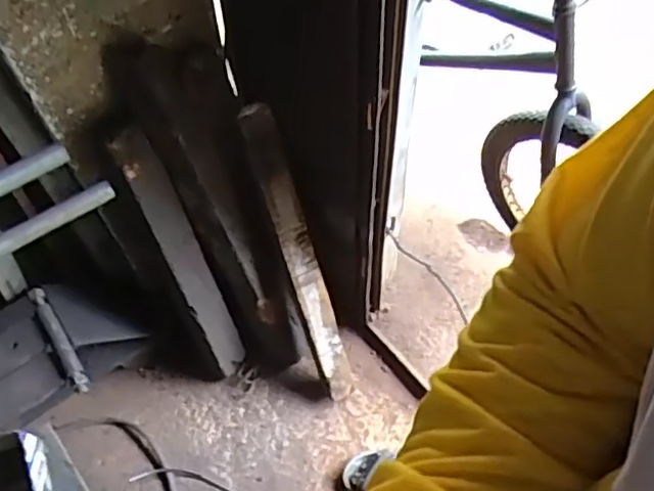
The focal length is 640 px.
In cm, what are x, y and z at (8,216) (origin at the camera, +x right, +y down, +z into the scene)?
(-54.5, -5.0, 109.3)

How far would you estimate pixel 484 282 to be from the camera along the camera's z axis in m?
1.54

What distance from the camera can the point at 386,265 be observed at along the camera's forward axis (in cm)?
143.3

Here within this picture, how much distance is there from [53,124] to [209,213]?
27.7 cm

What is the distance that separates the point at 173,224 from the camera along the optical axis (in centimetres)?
108.2

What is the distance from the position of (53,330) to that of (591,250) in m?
0.89

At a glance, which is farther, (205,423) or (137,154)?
(205,423)

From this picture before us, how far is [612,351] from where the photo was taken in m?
0.30

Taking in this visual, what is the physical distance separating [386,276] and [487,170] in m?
0.34

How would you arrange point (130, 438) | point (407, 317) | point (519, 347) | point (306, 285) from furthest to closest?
point (407, 317), point (130, 438), point (306, 285), point (519, 347)

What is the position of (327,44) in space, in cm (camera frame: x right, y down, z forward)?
(0.1, -26.7, 85.0)

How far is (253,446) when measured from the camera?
129.8 cm

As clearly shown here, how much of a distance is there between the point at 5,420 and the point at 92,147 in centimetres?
42.8

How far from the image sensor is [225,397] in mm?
1352

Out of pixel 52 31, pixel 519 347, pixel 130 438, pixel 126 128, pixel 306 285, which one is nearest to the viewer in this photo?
pixel 519 347

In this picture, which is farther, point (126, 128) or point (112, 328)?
point (112, 328)

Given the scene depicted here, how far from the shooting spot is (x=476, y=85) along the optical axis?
1.29 meters

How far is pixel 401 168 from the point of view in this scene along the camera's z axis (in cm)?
109.7

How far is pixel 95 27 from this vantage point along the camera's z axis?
2.883 feet

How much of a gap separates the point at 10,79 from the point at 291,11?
0.41 m

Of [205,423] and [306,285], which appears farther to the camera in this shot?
[205,423]

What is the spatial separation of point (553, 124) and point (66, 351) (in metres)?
0.92

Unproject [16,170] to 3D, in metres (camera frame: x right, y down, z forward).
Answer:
(-0.360, -0.087, 0.741)
